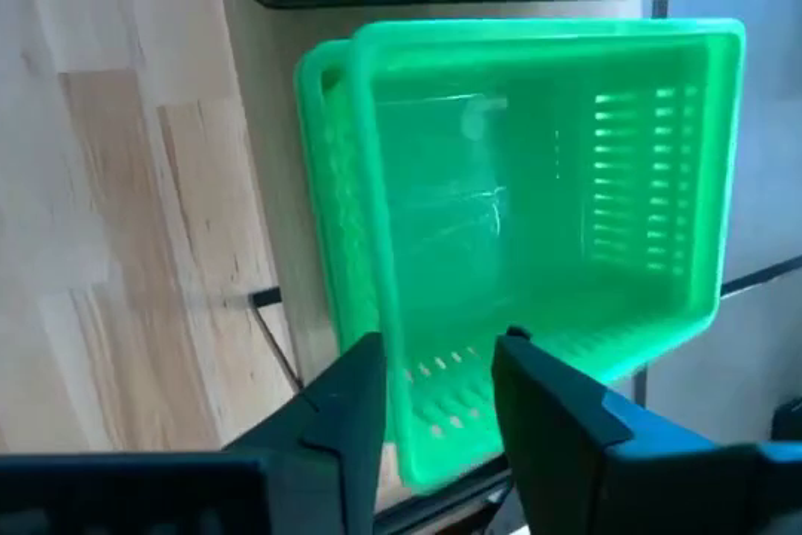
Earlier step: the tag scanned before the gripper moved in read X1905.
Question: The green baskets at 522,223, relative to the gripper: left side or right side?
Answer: Right.

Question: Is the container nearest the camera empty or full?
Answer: Empty

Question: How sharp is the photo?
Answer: It is somewhat soft and blurry, with little fine detail.

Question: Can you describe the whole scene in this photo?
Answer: Two bright green plastic baskets with slotted sides are stacked one inside the other, seen from above. A dark two-fingered gripper reaches in from the bottom edge, with one finger on either side of the basket's rim. Light wood-patterned surfaces are on the left, and a greyish area is on the right.

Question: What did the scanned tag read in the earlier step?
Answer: The scanned tag read X1905.

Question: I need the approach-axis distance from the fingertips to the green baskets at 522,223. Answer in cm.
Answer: 11.4 cm.

